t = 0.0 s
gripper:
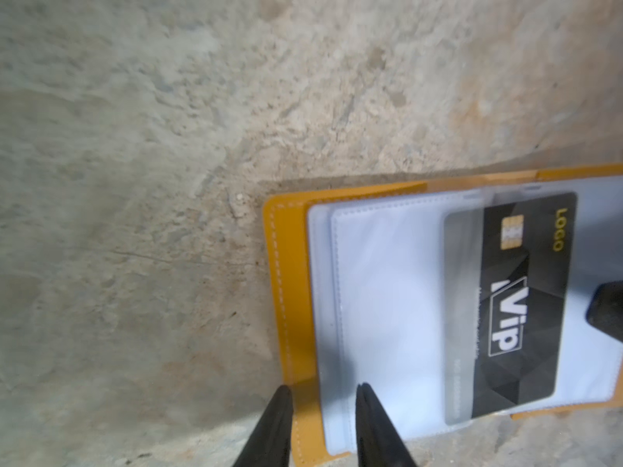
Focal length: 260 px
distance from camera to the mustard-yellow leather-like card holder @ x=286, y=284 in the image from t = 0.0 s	87 millimeters
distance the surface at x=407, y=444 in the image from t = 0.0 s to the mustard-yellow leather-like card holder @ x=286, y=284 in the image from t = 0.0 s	92 millimeters
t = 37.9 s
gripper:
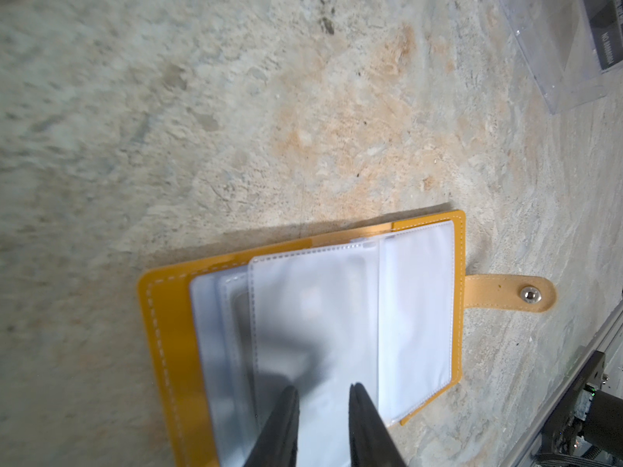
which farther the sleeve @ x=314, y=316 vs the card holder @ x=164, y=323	The sleeve
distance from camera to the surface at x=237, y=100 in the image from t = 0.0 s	78 millimeters
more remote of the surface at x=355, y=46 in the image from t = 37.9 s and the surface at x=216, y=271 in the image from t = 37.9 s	The surface at x=355, y=46 in the image from t = 37.9 s
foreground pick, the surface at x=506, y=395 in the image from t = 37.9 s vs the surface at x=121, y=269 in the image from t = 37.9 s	The surface at x=121, y=269 in the image from t = 37.9 s
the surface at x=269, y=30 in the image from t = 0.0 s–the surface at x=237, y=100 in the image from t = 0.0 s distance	20 millimeters
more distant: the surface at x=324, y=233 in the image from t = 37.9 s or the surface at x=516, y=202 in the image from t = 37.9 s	The surface at x=516, y=202 in the image from t = 37.9 s
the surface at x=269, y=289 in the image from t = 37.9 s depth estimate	91 millimeters
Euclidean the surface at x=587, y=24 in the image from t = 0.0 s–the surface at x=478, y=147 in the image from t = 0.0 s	55 millimeters
